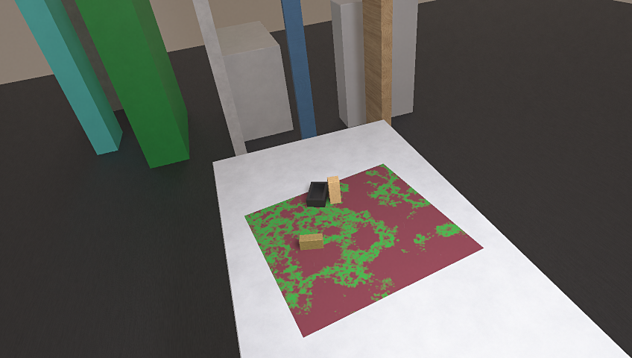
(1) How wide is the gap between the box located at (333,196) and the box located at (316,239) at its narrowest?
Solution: about 5.0in
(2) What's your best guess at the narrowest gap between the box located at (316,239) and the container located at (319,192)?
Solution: about 4.6in
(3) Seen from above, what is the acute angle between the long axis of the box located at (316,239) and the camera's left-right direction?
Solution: about 1°
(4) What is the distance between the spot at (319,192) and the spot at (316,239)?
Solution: about 7.3in
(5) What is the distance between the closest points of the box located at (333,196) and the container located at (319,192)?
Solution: about 0.2in
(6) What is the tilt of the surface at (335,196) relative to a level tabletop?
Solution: about 90°
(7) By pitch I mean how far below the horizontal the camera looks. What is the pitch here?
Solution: about 36°
